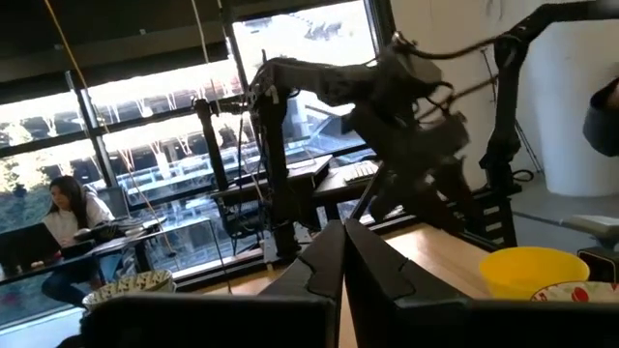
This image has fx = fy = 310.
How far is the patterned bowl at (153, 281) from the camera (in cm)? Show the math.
Actual size ≈ 13.7 cm
Opposite edges: (83, 299), (172, 278)
Size in the image = √((172 − 83)² + (299 − 278)²) = 91 px
Depth = focal length × actual size ÷ size in the image = 310 × 13.7 ÷ 91 = 46.7 cm
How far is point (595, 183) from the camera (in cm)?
271.8
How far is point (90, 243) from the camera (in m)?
2.03
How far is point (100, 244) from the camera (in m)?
2.05
